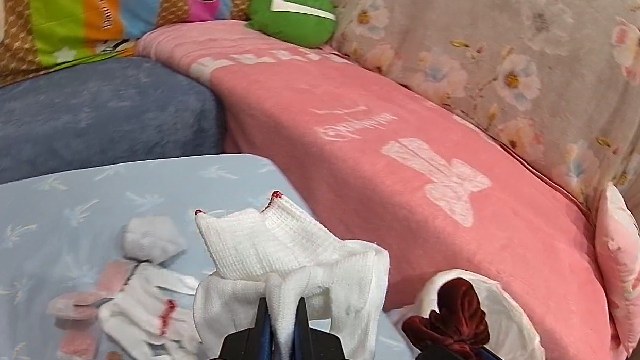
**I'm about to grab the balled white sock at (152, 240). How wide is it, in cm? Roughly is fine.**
around 5 cm

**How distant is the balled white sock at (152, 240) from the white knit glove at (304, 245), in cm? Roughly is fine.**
around 21 cm

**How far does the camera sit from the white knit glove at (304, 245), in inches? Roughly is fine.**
around 5 in

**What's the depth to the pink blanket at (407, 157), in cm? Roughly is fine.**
around 56 cm

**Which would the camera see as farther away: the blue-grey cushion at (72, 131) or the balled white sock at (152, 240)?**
the blue-grey cushion

